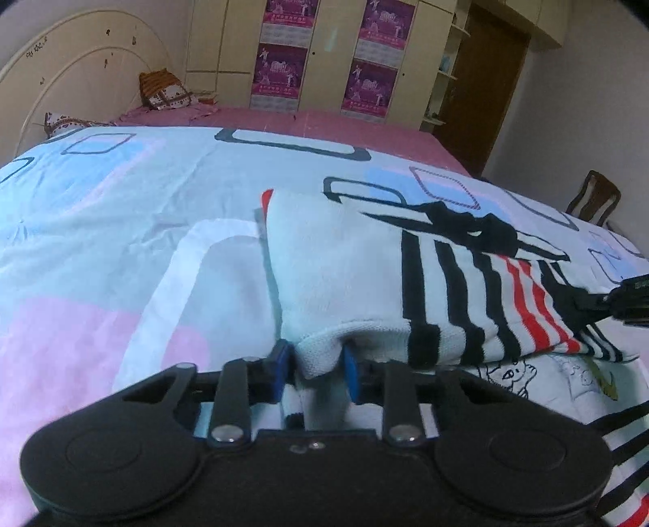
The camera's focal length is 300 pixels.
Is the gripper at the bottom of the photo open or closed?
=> The gripper is open, with a gap between its two fingers.
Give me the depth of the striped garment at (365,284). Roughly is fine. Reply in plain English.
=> The striped garment at (365,284) has a depth from the camera of 20 cm.
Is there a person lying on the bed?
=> No, nobody is lying on the bed.
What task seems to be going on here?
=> Clothing seems to be being folded or arranged on a bed.
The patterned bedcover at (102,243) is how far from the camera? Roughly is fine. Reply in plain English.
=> The camera's distance to the patterned bedcover at (102,243) comes out to 20 cm.
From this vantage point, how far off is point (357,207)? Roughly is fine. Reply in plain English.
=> Point (357,207) is at a depth of 31 cm.
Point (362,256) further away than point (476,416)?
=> yes
